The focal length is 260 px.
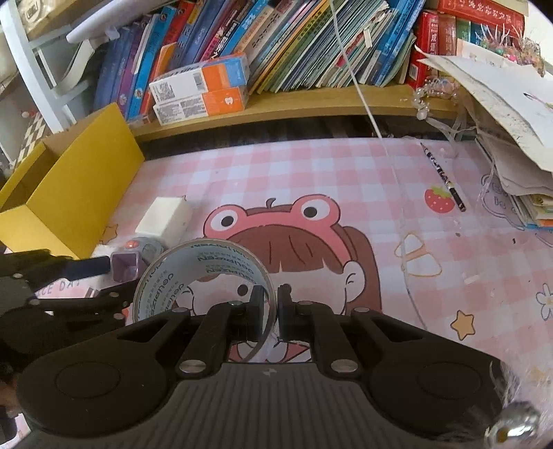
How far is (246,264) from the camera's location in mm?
131

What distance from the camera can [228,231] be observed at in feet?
0.851

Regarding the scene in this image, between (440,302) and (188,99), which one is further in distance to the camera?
(188,99)

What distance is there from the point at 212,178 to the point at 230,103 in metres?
0.119

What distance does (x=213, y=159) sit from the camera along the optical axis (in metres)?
0.347

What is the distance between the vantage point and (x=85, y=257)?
262 mm

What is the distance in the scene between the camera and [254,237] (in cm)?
24.8

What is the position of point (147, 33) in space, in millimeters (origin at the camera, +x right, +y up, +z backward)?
(-192, 313, -285)

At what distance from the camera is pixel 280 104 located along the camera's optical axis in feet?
1.116

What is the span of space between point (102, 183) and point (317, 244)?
0.288 m

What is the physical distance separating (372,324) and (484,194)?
0.917 ft

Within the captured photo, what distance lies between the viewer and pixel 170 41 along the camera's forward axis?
0.994 feet

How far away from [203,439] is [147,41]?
0.467 meters

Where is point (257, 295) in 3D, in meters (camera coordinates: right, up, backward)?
(-0.005, -0.028, -0.108)

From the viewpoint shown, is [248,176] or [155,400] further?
[248,176]

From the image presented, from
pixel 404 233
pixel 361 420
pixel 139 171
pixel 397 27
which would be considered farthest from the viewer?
pixel 139 171

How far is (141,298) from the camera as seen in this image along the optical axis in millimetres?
124
